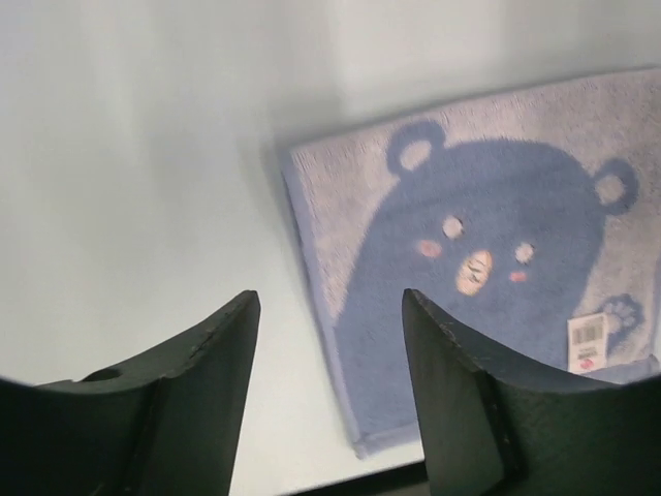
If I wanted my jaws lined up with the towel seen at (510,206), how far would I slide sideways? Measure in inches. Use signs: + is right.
4.5
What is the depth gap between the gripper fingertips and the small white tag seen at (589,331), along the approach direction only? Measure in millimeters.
53
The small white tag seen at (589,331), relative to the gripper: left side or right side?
right
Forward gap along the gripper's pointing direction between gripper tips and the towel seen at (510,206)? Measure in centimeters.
9.3
